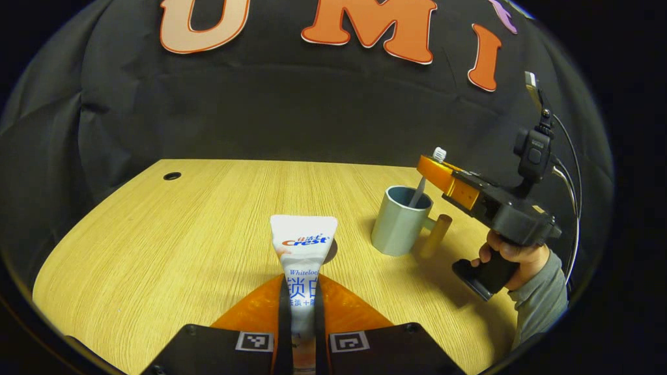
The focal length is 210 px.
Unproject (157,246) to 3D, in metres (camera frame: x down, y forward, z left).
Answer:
(0.128, 0.271, 0.320)

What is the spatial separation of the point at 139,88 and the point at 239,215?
55.9 cm

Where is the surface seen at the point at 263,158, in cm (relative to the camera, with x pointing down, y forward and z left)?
(-10.3, 61.3, 21.5)

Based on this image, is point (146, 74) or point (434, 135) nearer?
point (146, 74)

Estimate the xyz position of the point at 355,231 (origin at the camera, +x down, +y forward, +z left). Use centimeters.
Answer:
(10.3, 42.3, -4.8)

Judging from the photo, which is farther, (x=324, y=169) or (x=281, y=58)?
(x=324, y=169)

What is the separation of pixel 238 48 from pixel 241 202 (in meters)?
0.453

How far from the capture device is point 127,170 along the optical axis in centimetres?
46.1

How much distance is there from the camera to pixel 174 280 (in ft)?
0.737

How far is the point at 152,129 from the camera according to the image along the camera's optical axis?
0.442m

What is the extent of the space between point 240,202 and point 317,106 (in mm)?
353

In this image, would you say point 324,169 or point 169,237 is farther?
point 324,169

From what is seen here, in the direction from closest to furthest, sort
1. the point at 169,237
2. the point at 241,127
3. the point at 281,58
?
the point at 169,237, the point at 281,58, the point at 241,127

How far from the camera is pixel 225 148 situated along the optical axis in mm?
570

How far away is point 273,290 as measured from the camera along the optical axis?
10.5 cm

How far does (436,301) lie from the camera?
27.7cm

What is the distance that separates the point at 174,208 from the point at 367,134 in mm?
581

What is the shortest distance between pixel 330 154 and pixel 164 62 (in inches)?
24.21

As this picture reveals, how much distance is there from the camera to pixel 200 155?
56.3 centimetres

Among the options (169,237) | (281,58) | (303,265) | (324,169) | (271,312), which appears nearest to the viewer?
(271,312)

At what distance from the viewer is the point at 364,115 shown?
574mm

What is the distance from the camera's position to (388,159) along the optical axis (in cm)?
70.3

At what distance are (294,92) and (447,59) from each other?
1.676 ft
